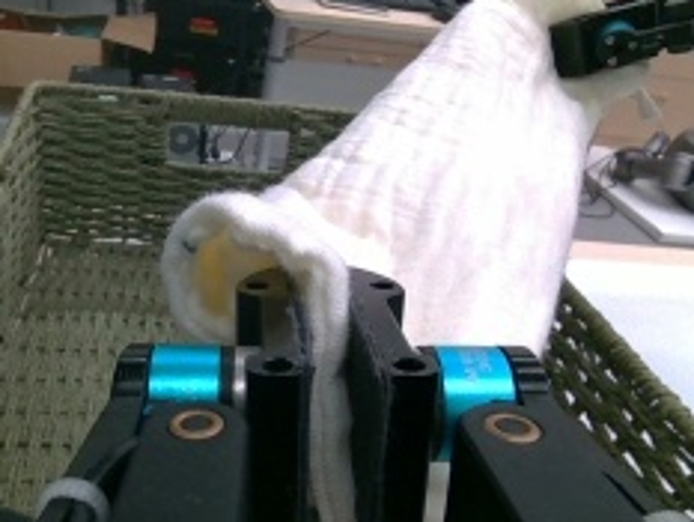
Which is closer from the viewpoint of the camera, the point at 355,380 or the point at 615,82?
the point at 355,380

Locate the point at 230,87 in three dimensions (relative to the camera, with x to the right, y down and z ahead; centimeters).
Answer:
(-52.2, -76.6, 286.3)

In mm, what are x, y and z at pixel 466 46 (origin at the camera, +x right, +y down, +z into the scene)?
(45, -84, 268)

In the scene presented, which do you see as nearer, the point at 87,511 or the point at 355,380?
the point at 87,511

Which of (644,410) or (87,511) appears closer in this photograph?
(87,511)

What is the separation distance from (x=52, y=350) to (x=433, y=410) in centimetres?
32.0

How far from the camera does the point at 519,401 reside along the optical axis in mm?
83

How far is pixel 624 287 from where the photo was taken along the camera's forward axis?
0.57 meters

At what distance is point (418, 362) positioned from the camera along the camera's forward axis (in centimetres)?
8.4

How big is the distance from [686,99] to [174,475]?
343.3 centimetres

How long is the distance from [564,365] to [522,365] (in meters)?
0.20

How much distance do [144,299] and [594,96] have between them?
273mm

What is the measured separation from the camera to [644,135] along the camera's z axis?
3100 millimetres

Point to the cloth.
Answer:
[454,204]

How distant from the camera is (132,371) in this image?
0.264 ft

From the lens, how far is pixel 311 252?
0.10 m

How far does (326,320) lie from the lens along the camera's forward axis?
0.325ft

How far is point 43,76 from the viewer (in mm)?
2309
